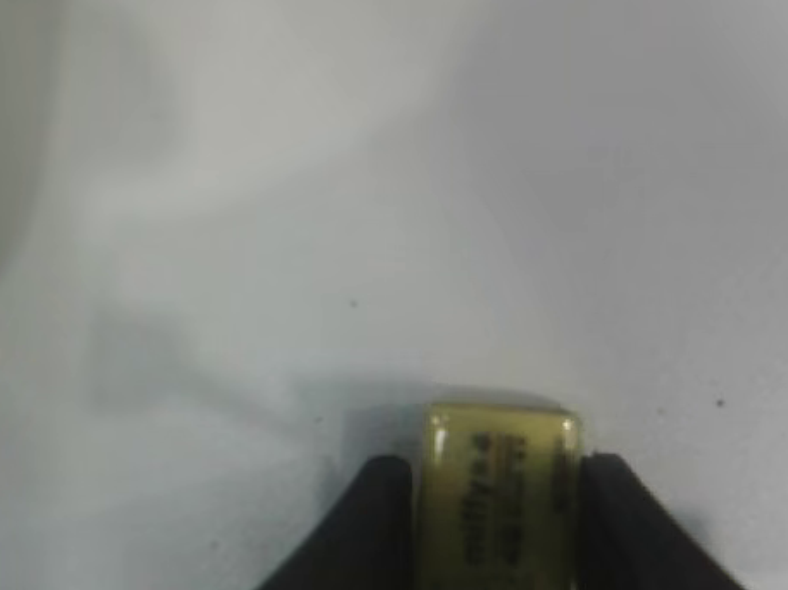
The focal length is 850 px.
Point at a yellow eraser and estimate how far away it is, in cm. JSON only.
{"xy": [499, 480], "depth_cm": 11.4}
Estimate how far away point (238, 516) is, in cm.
12.6
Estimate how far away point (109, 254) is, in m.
0.127
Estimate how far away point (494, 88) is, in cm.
12.8
